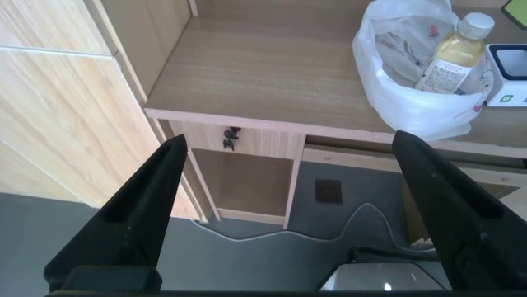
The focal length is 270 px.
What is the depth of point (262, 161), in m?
1.117
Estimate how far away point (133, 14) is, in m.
0.460
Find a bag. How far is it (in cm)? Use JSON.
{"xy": [434, 115], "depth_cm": 40.8}
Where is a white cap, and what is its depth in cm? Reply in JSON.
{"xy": [476, 25], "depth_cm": 37.6}
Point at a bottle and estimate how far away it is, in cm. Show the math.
Pixel: (456, 58)
Endpoints: (439, 44), (475, 65)
Span in the image = √((475 - 439)² + (65 - 44)²) = 42 px
Real span ≈ 5.9 cm
Distance from the camera = focal length × real span / span in the image = 270 × 5.9 / 42 = 37.9 cm
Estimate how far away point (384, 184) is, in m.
1.206
